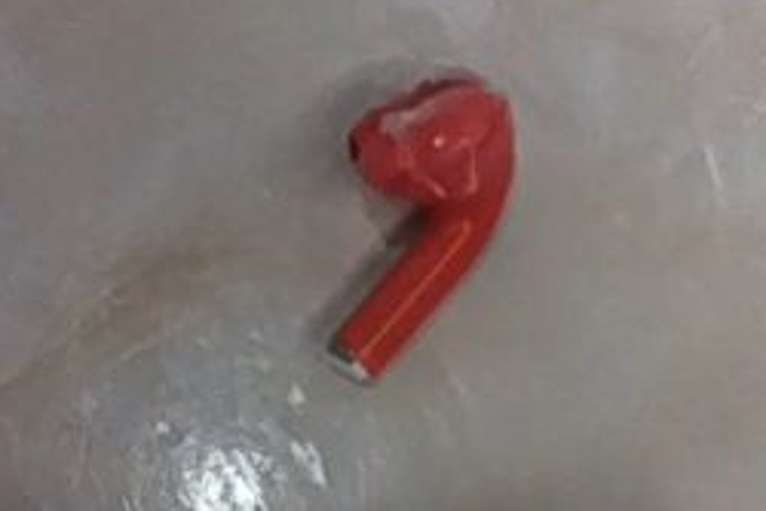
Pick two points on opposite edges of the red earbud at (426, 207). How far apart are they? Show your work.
Physical size ≈ 2.6 cm
Opposite edges: (415, 336), (438, 80)
Size in the image = √((438 - 415)² + (336 - 80)²) = 257 px
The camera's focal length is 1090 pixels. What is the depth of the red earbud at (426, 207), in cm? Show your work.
Distance from the camera = focal length · physical size / size in the image = 1090 · 2.6 / 257 = 11.0 cm
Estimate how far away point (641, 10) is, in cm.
12.6
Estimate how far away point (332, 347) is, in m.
0.107
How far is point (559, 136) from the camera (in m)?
0.121
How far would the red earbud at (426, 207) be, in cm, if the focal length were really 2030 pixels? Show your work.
Distance from the camera = focal length · physical size / size in the image = 2030 · 2.6 / 257 = 20.5 cm
